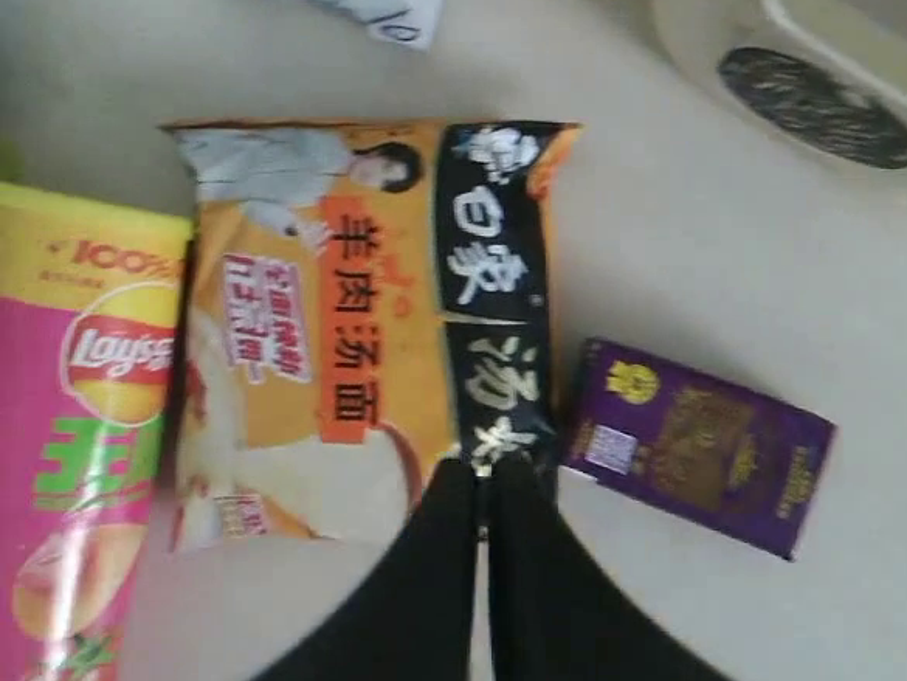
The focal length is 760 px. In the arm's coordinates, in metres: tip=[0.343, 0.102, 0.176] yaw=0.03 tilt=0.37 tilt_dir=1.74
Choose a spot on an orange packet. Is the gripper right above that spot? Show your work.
Orange packet: at (310, 340)
Where the gripper would land: (505, 407)
Offset right in the picture ≈ -0.065 m
Offset up in the picture ≈ 0.021 m
Picture right, in the arm's axes = (cos(yaw), sin(yaw)) = (cos(0.03), sin(0.03)) = (1.000, 0.030)
Picture up, in the arm's axes = (-sin(yaw), cos(yaw)) = (-0.030, 1.000)
Move = offset right * picture right + offset up * picture up = -0.065 * (1.000, 0.030) + 0.021 * (-0.030, 1.000) = (-0.066, 0.019) m
New position = tip + move = (0.343, 0.102) + (-0.066, 0.019) = (0.277, 0.121) m
Distance to move = sqrt((-0.066)^2 + 0.019^2) = 0.069 m
Lined up (within 0.02 m)? 0.069 >= 0.02, so no
